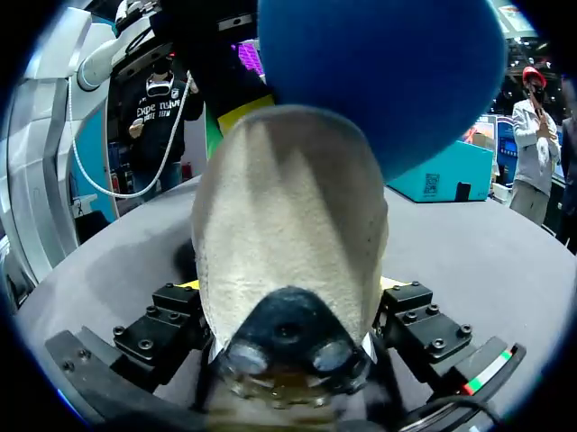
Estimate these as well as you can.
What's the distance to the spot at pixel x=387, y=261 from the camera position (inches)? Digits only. 6.7
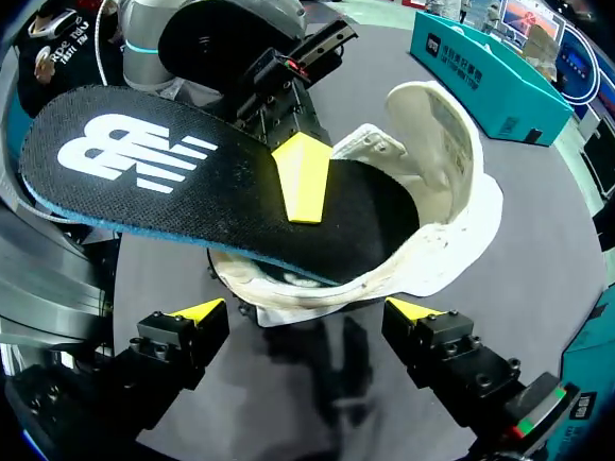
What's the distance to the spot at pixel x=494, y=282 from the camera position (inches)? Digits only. 7.4
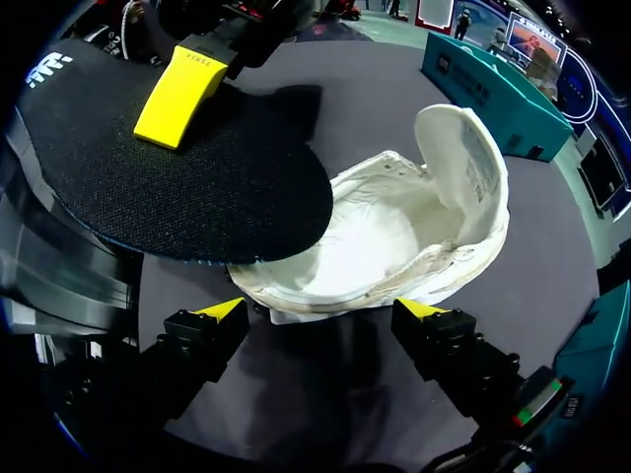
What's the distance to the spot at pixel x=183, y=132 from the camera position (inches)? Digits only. 2.4
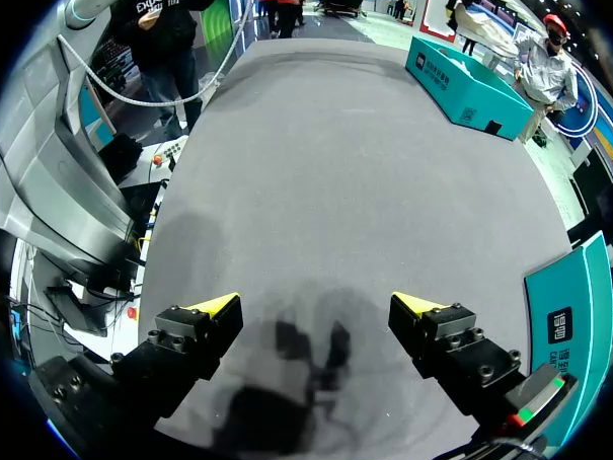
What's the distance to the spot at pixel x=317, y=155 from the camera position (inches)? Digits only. 13.0
